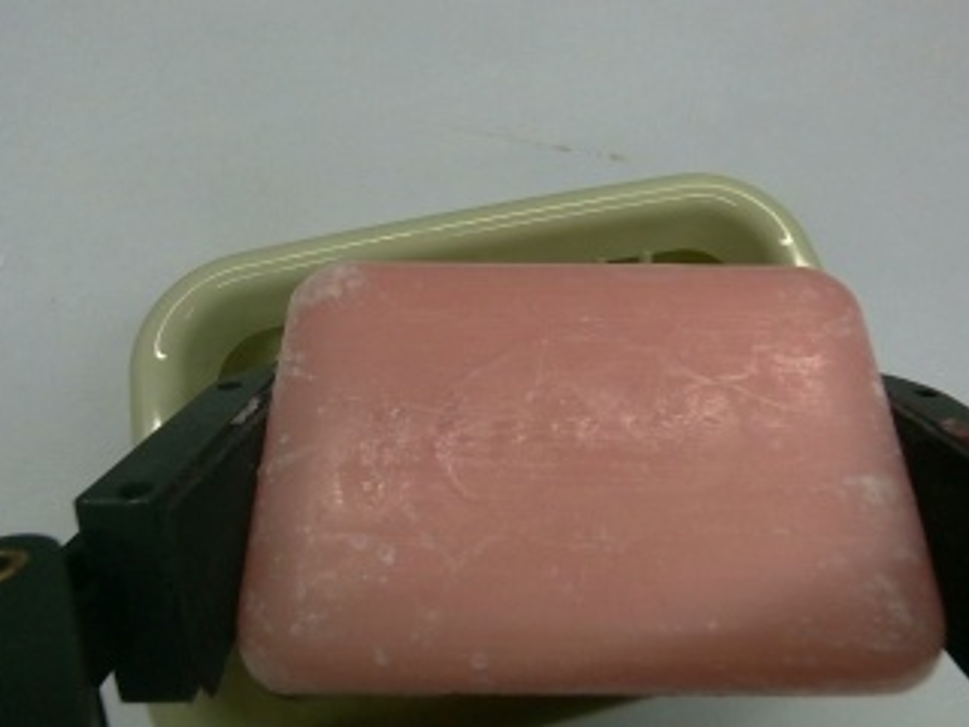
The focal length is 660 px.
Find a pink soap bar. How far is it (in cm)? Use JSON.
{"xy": [585, 504], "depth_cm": 7.0}
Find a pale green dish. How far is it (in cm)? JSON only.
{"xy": [697, 219], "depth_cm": 12.6}
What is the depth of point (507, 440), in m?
0.073
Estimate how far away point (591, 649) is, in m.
0.064
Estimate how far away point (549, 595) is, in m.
0.066
